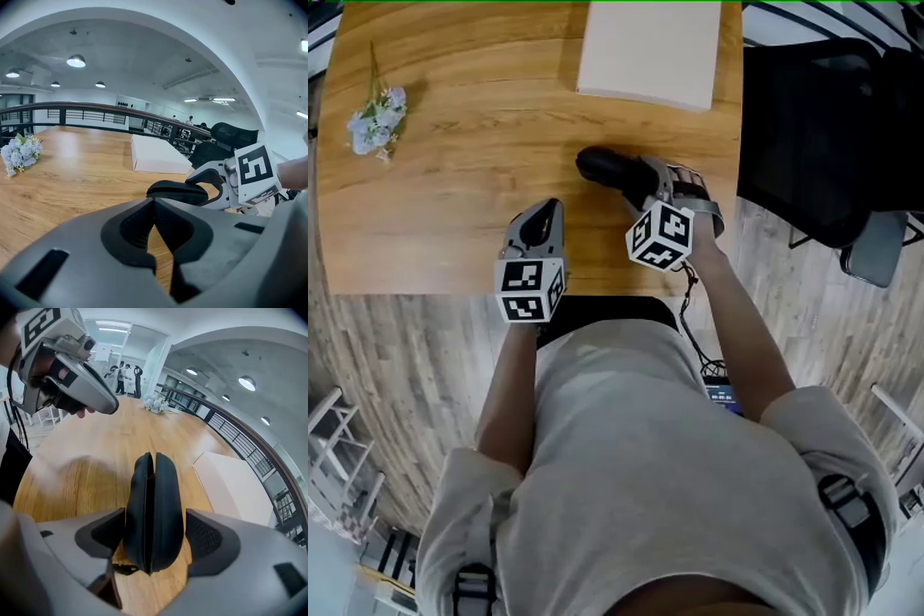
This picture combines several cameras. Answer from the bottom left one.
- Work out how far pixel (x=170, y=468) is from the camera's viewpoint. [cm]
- 13.1 centimetres
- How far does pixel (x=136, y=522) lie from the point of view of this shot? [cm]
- 8.6 centimetres
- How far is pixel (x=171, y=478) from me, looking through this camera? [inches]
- 4.8 inches
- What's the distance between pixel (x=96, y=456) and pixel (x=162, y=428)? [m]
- 0.276 metres
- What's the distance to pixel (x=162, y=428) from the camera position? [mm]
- 361 millimetres
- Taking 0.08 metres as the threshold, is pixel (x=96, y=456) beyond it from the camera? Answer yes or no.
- yes
